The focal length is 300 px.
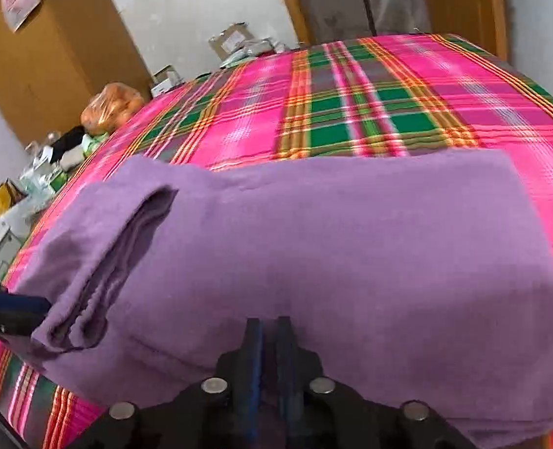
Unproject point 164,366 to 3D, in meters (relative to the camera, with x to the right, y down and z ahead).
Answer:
(-0.057, 0.072, 0.133)

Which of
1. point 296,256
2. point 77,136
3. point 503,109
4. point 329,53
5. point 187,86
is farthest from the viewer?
point 77,136

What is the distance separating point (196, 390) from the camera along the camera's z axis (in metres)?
0.071

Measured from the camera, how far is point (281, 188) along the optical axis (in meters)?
0.191

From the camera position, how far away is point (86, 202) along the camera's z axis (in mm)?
264

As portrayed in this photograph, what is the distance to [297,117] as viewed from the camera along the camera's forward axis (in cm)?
32.2

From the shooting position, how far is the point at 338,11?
1522 mm

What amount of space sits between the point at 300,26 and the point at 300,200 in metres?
1.656

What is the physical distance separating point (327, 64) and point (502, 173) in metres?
0.417

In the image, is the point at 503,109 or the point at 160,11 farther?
the point at 160,11

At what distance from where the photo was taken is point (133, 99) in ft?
3.705

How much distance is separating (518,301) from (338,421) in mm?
97

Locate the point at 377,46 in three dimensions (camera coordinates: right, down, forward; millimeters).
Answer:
(206, -368, 511)

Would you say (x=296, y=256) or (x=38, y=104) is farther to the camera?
(x=38, y=104)

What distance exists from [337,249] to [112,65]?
177.4cm

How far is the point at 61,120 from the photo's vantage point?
4.214ft

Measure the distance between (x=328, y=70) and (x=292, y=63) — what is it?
127 millimetres

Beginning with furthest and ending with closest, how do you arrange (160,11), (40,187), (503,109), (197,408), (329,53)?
(160,11) → (40,187) → (329,53) → (503,109) → (197,408)

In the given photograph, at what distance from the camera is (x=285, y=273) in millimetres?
144

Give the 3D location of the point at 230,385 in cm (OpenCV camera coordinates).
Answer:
(-1.3, 4.5, 7.4)

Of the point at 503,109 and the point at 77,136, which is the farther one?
the point at 77,136

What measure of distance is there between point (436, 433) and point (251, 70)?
67.2 cm

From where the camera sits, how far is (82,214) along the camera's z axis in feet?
0.808
